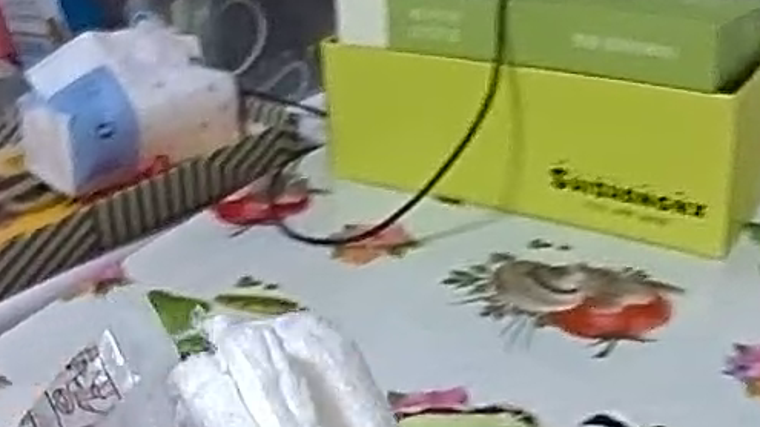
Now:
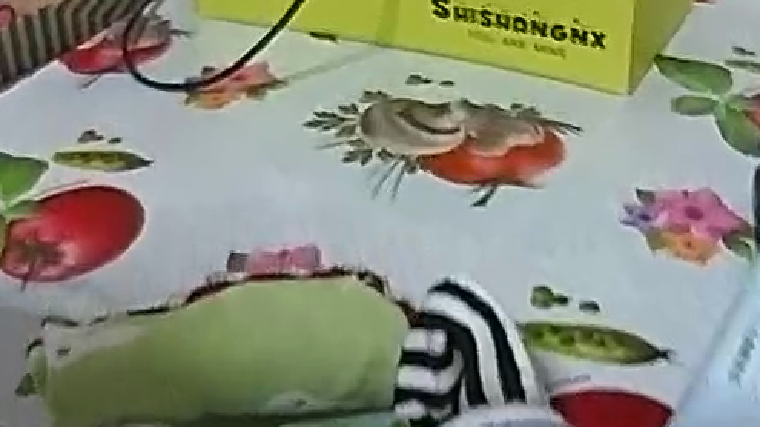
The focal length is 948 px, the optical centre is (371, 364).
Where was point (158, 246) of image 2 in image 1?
hidden
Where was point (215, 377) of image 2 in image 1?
out of view
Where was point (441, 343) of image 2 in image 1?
out of view
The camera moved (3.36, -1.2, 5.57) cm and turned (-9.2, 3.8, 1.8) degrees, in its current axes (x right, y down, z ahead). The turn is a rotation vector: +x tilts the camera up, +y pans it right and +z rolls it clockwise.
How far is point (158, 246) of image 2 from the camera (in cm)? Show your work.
In image 1: hidden, so can't triangulate
Estimated depth ≈ 37.4 cm
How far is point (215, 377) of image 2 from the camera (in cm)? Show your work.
In image 1: out of view, so can't triangulate
Estimated depth ≈ 26.1 cm
